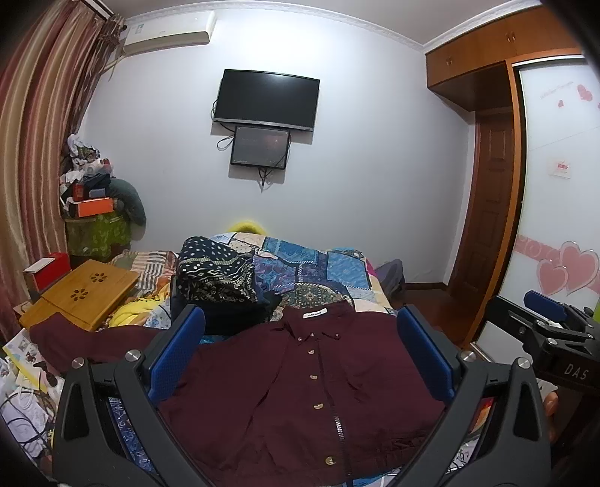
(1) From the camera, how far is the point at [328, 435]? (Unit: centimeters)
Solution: I'd estimate 21.1 cm.
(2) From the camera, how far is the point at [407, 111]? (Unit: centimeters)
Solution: I'd estimate 169.0 cm.
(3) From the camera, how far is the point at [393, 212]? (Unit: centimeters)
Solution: I'd estimate 194.4 cm.
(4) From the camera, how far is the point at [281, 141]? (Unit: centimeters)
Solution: I'd estimate 154.4 cm.
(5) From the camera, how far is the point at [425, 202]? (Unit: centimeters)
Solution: I'd estimate 197.2 cm.
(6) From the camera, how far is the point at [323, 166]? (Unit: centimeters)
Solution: I'd estimate 172.0 cm.
